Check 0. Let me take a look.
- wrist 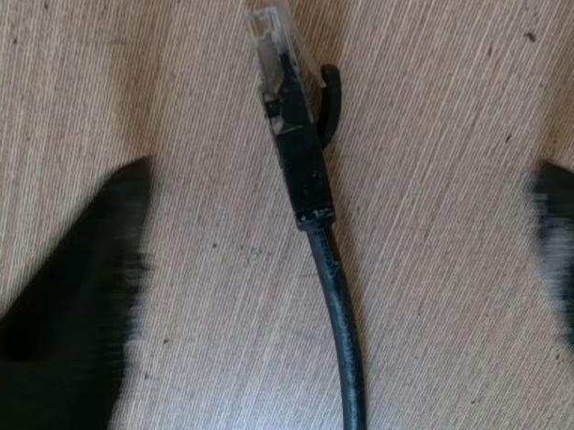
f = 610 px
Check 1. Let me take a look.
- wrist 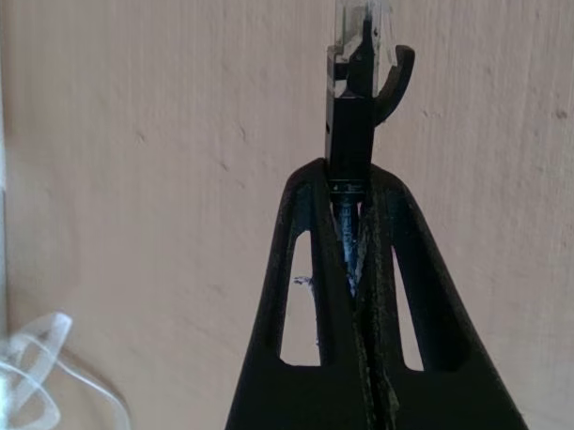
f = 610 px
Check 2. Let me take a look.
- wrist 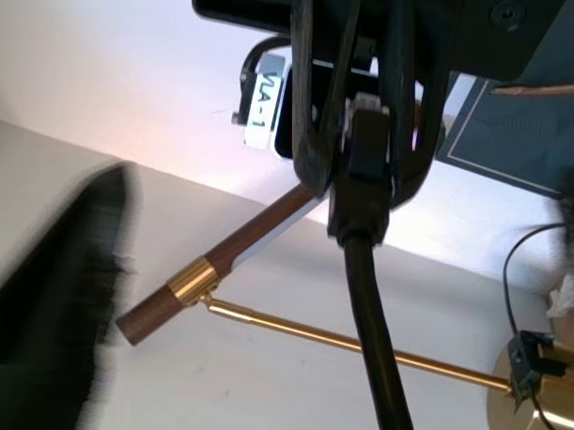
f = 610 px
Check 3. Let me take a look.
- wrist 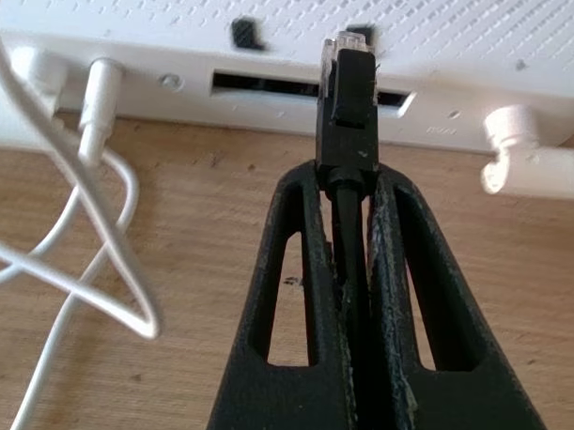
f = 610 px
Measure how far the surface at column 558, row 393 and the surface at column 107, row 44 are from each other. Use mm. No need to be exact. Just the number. 149
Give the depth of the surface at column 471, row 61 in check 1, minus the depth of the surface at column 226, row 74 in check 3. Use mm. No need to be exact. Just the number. 72
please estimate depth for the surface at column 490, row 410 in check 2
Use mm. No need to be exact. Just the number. 654
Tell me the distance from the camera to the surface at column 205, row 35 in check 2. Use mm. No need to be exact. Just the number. 679
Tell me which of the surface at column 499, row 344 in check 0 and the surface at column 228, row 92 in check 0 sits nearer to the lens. surface at column 228, row 92 in check 0
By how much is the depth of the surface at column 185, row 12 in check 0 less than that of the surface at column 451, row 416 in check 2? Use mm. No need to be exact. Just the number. 542
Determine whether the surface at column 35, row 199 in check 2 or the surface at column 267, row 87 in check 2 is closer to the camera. surface at column 267, row 87 in check 2
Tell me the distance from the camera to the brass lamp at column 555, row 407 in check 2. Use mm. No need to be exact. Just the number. 563
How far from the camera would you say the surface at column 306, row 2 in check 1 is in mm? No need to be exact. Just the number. 265
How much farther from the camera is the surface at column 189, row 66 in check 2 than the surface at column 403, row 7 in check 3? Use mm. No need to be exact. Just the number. 541
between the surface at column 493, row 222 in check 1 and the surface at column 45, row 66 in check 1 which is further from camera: surface at column 45, row 66 in check 1
